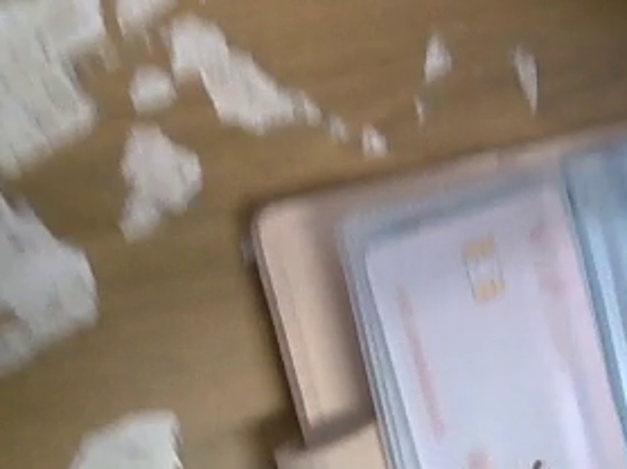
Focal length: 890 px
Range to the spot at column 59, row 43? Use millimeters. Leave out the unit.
148
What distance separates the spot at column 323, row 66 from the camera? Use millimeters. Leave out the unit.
171
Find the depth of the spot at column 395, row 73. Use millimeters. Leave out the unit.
178
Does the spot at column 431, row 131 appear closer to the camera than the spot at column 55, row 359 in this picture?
no
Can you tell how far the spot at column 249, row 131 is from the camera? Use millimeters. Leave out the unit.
162
